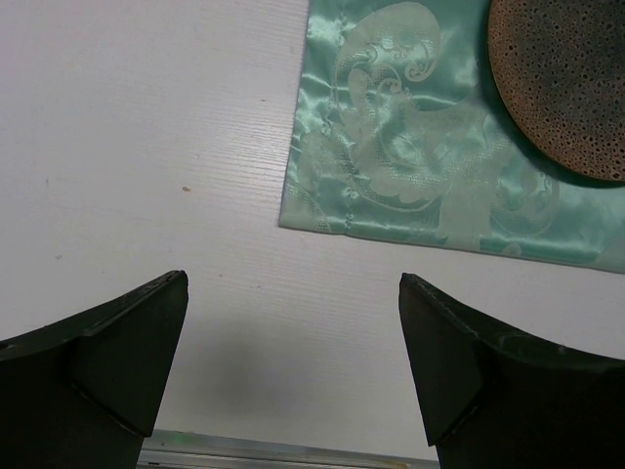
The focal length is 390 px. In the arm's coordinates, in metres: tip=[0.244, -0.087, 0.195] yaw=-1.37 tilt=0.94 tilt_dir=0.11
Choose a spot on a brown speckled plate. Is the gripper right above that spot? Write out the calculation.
Brown speckled plate: at (557, 51)
Going straight down, the gripper lands at: (275, 267)
Offset right in the image ≈ 0.253 m
Offset up in the image ≈ 0.195 m
Image right, in the arm's axes = (cos(yaw), sin(yaw)) = (cos(-1.37), sin(-1.37)) = (0.199, -0.980)
Image up, in the arm's axes = (-sin(yaw), cos(yaw)) = (0.980, 0.199)
Move = offset right × image right + offset up × image up = 0.253 × (0.199, -0.980) + 0.195 × (0.980, 0.199) = (0.241, -0.209) m
Goal = tip + move = (0.244, -0.087) + (0.241, -0.209) = (0.485, -0.296) m
Distance to move = √(0.241² + (-0.209)²) = 0.319 m
Lined up (within 0.02 m)? 0.319 ≥ 0.02, so no
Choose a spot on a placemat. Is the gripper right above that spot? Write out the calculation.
Placemat: at (411, 153)
Going straight down, the gripper lands at: (275, 267)
Offset right in the image ≈ 0.118 m
Offset up in the image ≈ 0.099 m
Image right, in the arm's axes = (cos(yaw), sin(yaw)) = (cos(-1.37), sin(-1.37)) = (0.199, -0.980)
Image up, in the arm's axes = (-sin(yaw), cos(yaw)) = (0.980, 0.199)
Move = offset right × image right + offset up × image up = 0.118 × (0.199, -0.980) + 0.099 × (0.980, 0.199) = (0.121, -0.096) m
Goal = tip + move = (0.244, -0.087) + (0.121, -0.096) = (0.365, -0.183) m
Distance to move = √(0.121² + (-0.096)²) = 0.154 m
Lined up (within 0.02 m)? 0.154 ≥ 0.02, so no
